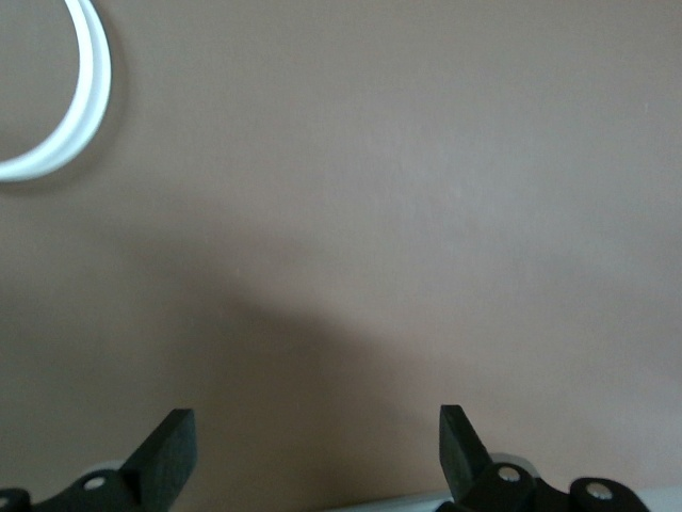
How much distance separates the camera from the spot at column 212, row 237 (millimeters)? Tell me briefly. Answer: About 302 millimetres from the camera.
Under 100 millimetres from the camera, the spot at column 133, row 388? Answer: no
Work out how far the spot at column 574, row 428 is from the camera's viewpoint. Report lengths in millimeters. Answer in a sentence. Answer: It's roughly 349 millimetres from the lens.
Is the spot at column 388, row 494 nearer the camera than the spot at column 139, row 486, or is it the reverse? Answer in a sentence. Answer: The spot at column 139, row 486 sits closer.
